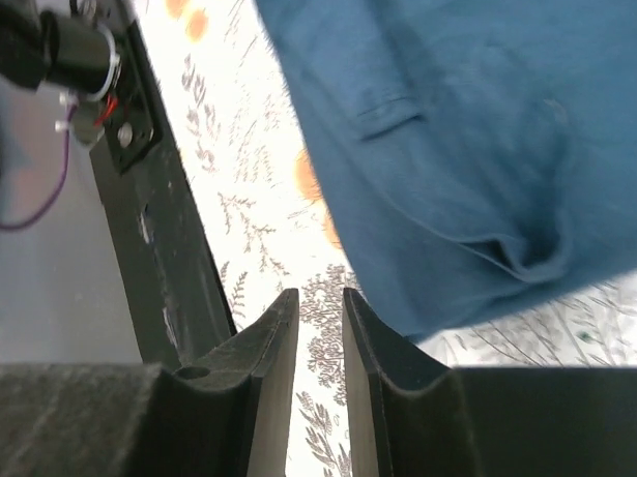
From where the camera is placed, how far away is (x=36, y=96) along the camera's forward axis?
0.51 metres

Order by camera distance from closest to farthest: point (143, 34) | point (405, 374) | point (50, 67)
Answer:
point (405, 374)
point (50, 67)
point (143, 34)

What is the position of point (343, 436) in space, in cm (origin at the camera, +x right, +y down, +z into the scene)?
(1.5, 12.2, 24.7)

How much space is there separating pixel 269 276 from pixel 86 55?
0.26m

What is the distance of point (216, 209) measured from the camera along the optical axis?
312 mm

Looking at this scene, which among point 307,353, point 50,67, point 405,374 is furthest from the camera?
point 50,67

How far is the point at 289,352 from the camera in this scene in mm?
111

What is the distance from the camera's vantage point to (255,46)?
29.1cm

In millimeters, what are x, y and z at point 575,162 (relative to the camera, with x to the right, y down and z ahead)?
(112, -33, 174)

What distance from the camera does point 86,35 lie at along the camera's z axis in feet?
1.15

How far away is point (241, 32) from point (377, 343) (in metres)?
0.28

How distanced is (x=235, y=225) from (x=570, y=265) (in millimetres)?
214

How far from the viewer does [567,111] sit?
0.577 ft

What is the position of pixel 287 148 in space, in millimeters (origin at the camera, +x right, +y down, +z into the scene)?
(-21, -60, 274)

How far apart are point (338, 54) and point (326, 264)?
4.77 inches

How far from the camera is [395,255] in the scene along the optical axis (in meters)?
0.20

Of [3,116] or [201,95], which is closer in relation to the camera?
[201,95]

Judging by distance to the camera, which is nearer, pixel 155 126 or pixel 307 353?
pixel 307 353

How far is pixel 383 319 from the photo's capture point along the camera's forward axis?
0.678 feet

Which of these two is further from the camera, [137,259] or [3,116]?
[3,116]

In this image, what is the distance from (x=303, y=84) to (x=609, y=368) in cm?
23.0

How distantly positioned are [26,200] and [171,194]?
30.9 centimetres

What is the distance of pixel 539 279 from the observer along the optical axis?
0.562 feet
